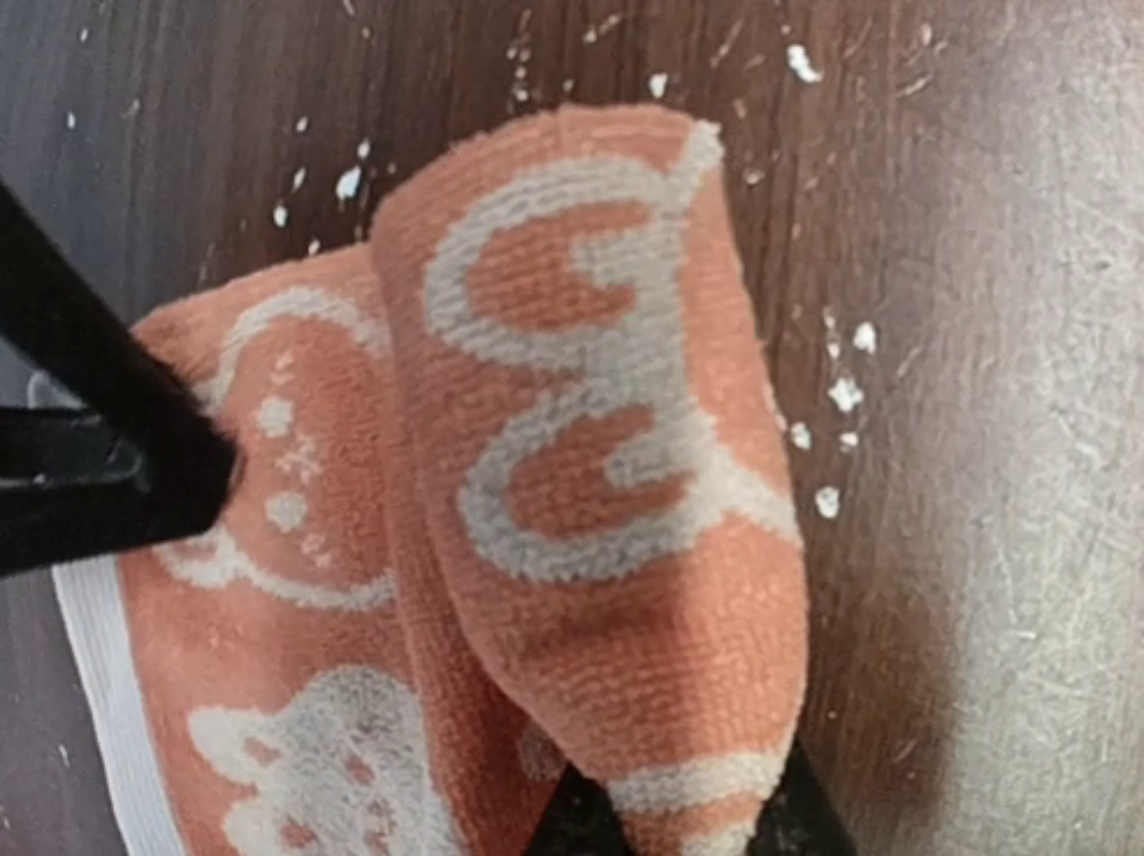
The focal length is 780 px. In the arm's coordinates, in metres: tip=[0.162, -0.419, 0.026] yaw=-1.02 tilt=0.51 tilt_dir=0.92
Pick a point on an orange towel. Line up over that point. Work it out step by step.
Orange towel: pixel (504, 548)
Spot straight below the gripper: (689, 750)
Gap right in the image: about -0.013 m
Gap up in the image: about 0.033 m
Image right, in the arm's axes = (cos(yaw), sin(yaw)) = (cos(-1.02), sin(-1.02)) = (0.523, -0.852)
Image up, in the arm's axes = (-sin(yaw), cos(yaw)) = (0.852, 0.523)
Move = gap right * image right + gap up * image up = -0.013 * (0.523, -0.852) + 0.033 * (0.852, 0.523) = (0.021, 0.028) m
New position = tip + move = (0.162, -0.419) + (0.021, 0.028) = (0.183, -0.391) m
Distance to move = sqrt(0.021^2 + 0.028^2) = 0.035 m
Lined up before the move (within 0.02 m)? 0.035 >= 0.02, so no
